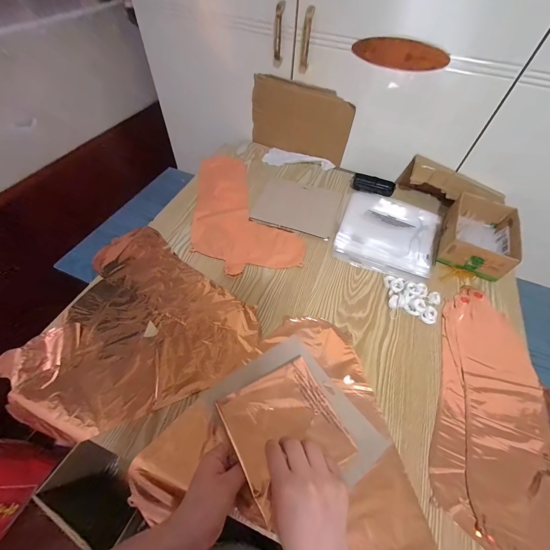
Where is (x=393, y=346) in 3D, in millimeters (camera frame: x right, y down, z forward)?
(210, 128, 477)

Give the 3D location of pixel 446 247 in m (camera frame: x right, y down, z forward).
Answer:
(0.362, -0.058, 0.569)

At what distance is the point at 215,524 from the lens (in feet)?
0.952

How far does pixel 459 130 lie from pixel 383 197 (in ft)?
0.747

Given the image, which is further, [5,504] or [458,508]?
[5,504]

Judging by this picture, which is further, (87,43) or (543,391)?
(87,43)

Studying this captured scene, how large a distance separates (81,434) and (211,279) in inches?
12.06

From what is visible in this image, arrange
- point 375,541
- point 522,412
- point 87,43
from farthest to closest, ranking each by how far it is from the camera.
point 87,43, point 522,412, point 375,541

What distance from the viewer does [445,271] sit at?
58.5 centimetres

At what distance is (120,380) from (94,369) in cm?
4.8

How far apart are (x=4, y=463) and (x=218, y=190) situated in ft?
3.311

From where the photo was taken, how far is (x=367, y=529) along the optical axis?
334 mm

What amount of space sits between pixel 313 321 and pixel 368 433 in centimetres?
19.1

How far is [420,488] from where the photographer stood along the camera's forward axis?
1.185 ft

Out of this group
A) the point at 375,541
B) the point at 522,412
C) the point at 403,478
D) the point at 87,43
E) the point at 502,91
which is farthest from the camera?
the point at 87,43

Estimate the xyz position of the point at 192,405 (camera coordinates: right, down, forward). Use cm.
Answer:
(-12.4, 19.6, 40.2)

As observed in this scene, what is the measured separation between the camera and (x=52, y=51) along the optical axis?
2.254ft

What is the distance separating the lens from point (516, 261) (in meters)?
0.513

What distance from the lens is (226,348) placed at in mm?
457

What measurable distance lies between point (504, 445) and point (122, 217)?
2.784ft

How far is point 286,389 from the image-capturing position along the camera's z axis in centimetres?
36.8

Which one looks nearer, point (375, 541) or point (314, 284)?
point (375, 541)

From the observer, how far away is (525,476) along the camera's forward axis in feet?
1.215
